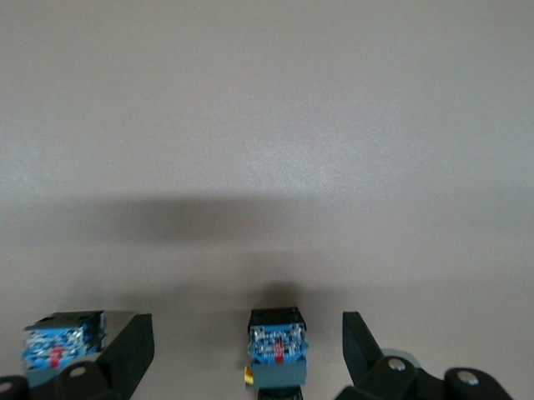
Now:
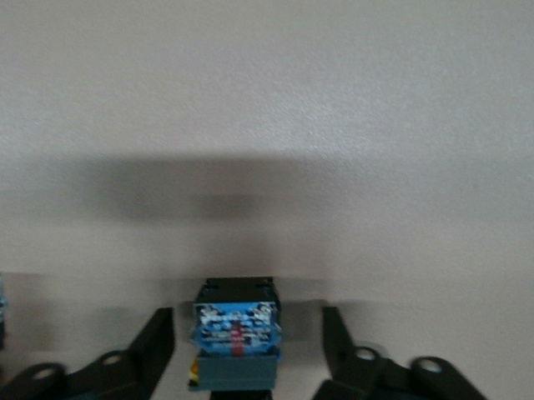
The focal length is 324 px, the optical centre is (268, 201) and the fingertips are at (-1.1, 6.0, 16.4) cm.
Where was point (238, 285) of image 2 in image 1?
[276, 313]
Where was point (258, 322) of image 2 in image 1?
[293, 337]
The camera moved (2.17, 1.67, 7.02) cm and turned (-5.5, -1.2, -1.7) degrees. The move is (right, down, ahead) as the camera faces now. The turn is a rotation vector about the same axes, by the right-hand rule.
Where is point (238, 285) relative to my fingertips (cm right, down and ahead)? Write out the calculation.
In image 1: (276, 313)
Lens distortion: small
Without the rotation = (276, 313) rotated by (5.5, 1.2, 1.7) degrees = (280, 280)
Parallax in x = 280 - 238 = 42 px
Pixels from centre = 280 - 268 = 12 px
Depth = (focal length * move right - pixels from centre * move ahead) / parallax = (324 * 2.17 - 12 * 7.02) / 42 = (703.08 - 84.24) / 42 = 618.84 / 42 = 14.7 cm
Right of the camera = (x - centre x) * depth / focal length = (238 - 268) * 14.7 / 324 = -1.4 cm
Down from the camera = (y - centre y) * depth / focal length = (285 - 201) * 14.7 / 324 = 3.8 cm
From the fingertips = (right, down, depth) - fingertips = (-1.4, 3.8, 14.7) - (-1.1, 6.0, 16.4) = (-0.3, -2.2, -1.7) cm
Would closing now pinch that exact spot? no
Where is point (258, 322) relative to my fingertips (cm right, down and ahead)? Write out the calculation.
In image 1: (293, 337)
Lens distortion: small
Without the rotation = (293, 337) rotated by (5.5, 1.2, 1.7) degrees = (295, 303)
Parallax in x = 295 - 258 = 37 px
Pixels from centre = 295 - 268 = 27 px
Depth = (focal length * move right - pixels from centre * move ahead) / parallax = (324 * 2.17 - 27 * 7.02) / 37 = (703.08 - 189.54) / 37 = 513.54 / 37 = 13.9 cm
Right of the camera = (x - centre x) * depth / focal length = (258 - 268) * 13.9 / 324 = -0.4 cm
Down from the camera = (y - centre y) * depth / focal length = (322 - 201) * 13.9 / 324 = 5.2 cm
From the fingertips = (right, down, depth) - fingertips = (-0.4, 5.2, 13.9) - (-1.1, 6.0, 16.4) = (0.7, -0.8, -2.5) cm
Would closing now pinch that exact spot? maybe
